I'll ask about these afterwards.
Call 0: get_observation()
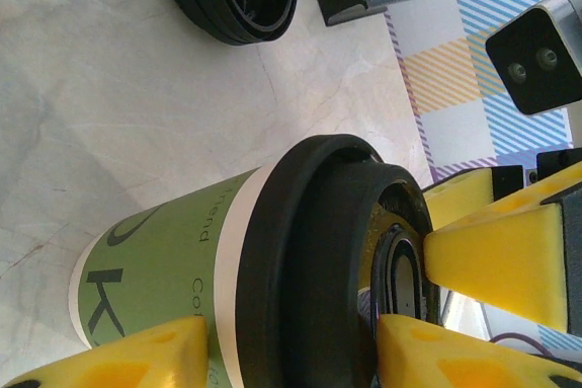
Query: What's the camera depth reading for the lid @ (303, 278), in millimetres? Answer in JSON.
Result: {"estimate_mm": 87}
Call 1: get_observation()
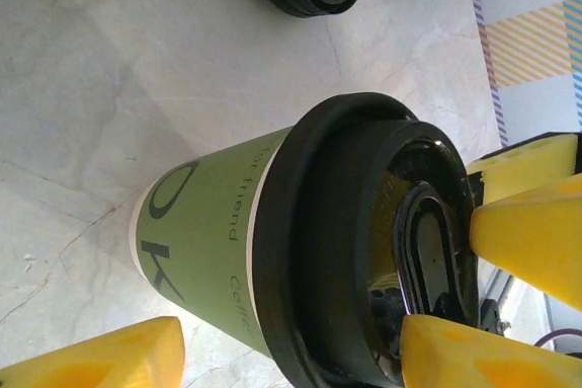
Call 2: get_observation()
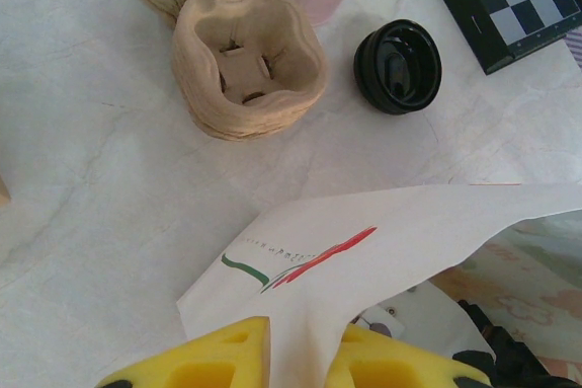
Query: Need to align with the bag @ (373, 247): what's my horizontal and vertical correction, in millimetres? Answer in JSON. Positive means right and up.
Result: {"right_mm": 23, "up_mm": 10}
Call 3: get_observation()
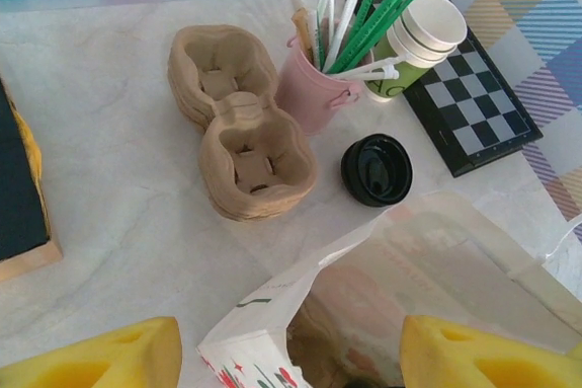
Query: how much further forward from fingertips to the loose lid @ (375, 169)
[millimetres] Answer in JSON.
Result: {"estimate_mm": 397}
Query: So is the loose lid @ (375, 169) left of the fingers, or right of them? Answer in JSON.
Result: {"estimate": "right"}
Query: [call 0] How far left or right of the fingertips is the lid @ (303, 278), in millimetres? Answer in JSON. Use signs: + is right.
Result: {"right_mm": 3}
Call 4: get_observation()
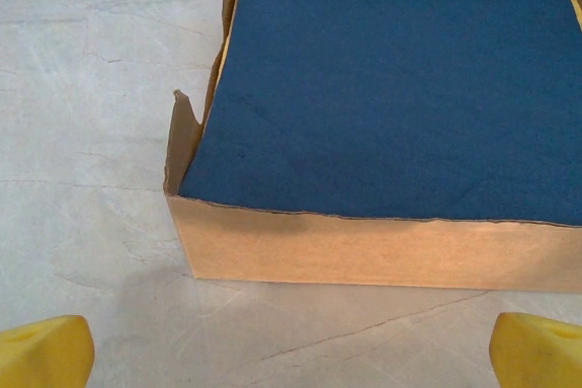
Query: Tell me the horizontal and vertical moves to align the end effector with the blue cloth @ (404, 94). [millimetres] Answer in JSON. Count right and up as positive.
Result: {"right_mm": 58, "up_mm": 27}
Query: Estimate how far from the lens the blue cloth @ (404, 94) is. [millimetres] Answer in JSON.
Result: {"estimate_mm": 197}
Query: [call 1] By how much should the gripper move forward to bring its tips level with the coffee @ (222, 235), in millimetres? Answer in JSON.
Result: {"estimate_mm": 20}
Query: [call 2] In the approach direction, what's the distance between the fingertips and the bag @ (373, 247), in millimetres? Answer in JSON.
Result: {"estimate_mm": 22}
